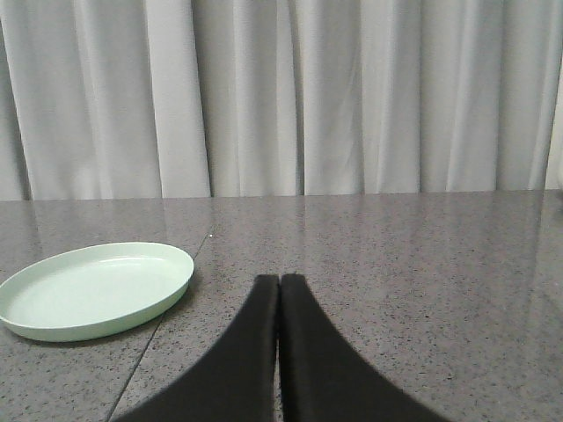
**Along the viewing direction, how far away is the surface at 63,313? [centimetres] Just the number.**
41.7

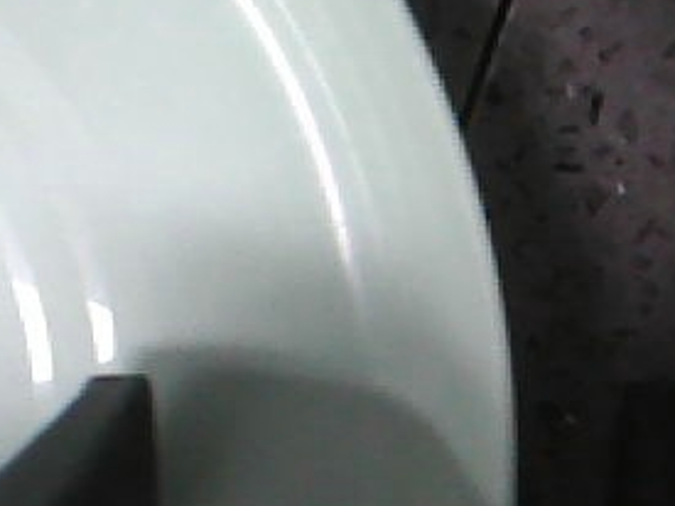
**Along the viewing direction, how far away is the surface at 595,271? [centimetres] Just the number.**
13.3

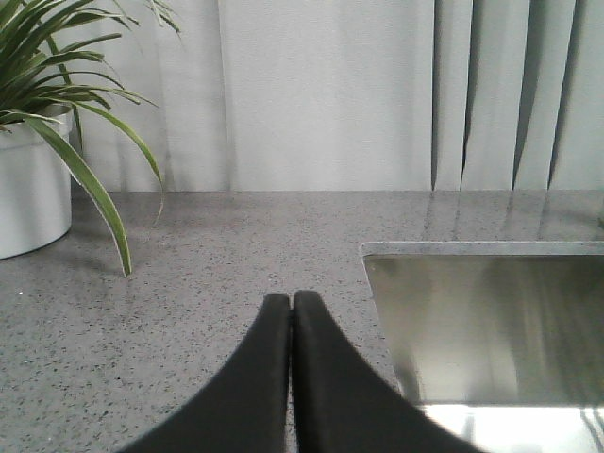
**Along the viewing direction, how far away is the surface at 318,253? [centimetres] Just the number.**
46.7

